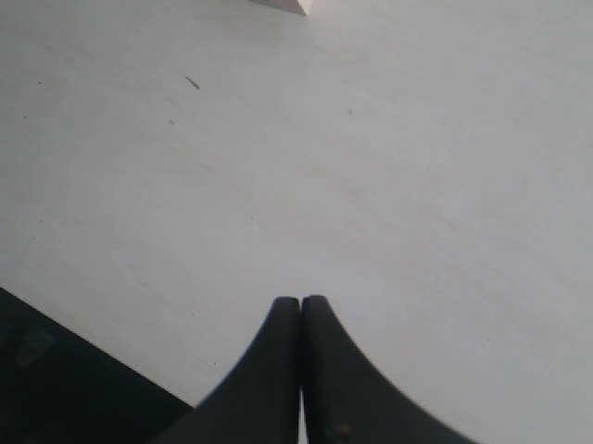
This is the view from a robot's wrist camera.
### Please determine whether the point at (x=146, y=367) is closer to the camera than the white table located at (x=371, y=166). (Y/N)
N

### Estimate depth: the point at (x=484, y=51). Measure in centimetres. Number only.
28.2

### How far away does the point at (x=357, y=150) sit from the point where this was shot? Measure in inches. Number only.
12.0

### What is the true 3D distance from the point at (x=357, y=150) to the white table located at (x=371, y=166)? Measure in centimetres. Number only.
1.5

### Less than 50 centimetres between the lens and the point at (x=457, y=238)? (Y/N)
Y

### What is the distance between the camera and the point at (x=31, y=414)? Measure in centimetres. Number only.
38.2

